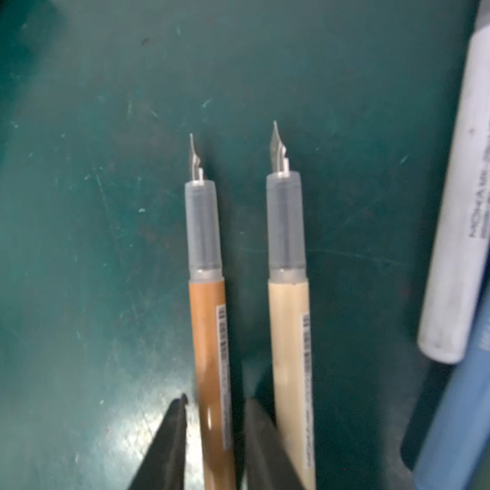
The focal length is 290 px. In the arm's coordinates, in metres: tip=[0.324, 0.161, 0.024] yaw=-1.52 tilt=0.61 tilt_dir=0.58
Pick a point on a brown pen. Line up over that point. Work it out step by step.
Brown pen: at (208, 341)
Where the gripper would land: (212, 414)
Gap right in the picture: about 0.000 m
Gap up in the picture: about 0.023 m
Picture right, in the arm's axes = (cos(yaw), sin(yaw)) = (cos(-1.52), sin(-1.52)) = (0.051, -0.999)
Picture up, in the arm's axes = (-sin(yaw), cos(yaw)) = (0.999, 0.051)
Move = gap right * picture right + gap up * picture up = 0.000 * (0.051, -0.999) + 0.023 * (0.999, 0.051) = (0.023, 0.001) m
Goal = tip + move = (0.324, 0.161) + (0.023, 0.001) = (0.347, 0.162) m
Length of the move = sqrt(0.023^2 + 0.001^2) = 0.023 m
Already lined up (within 0.02 m)? 0.023 >= 0.02, so no
